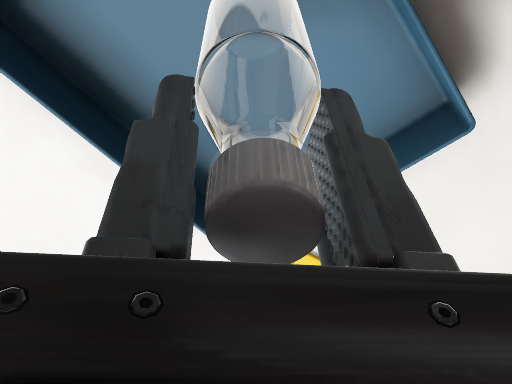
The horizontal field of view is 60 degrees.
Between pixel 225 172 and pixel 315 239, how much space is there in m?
0.024

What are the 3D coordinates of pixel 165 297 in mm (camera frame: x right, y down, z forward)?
(-13, 15, 62)

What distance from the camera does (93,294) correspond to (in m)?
0.061

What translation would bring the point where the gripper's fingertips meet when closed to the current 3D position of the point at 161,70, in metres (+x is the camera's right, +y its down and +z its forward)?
(-0.049, -0.040, 0.084)

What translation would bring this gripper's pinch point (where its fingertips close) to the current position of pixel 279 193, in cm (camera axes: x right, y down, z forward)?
(0.6, 2.5, -6.4)

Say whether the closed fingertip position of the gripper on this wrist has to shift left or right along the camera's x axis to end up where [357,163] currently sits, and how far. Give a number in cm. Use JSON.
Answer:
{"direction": "right", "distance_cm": 2.7}

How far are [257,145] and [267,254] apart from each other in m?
0.024

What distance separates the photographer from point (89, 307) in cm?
6.0

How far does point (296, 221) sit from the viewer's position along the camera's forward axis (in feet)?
0.303

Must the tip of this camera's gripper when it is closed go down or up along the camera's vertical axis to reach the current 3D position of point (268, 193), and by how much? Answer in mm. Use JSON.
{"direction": "down", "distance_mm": 25}

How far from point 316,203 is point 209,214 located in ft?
0.071

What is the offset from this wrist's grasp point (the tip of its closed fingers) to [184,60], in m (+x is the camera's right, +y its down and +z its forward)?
(-0.036, -0.044, 0.081)

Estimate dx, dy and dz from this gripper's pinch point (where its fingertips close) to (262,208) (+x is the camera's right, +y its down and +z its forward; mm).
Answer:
(2, 28, -62)

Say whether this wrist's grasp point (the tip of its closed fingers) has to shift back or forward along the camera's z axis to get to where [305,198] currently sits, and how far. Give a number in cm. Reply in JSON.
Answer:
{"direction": "back", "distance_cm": 6.3}

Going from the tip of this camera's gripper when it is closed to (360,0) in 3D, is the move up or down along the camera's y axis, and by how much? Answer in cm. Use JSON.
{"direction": "up", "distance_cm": 6.9}

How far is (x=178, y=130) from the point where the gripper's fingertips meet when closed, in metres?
0.042

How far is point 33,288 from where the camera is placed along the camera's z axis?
0.061 meters

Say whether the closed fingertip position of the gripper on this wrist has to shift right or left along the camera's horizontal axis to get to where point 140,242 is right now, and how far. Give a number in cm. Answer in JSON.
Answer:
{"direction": "left", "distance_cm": 2.0}

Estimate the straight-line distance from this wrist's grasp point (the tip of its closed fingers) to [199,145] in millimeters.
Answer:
120

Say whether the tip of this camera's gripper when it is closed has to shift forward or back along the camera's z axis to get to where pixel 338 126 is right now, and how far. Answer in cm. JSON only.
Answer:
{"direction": "back", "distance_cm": 2.5}
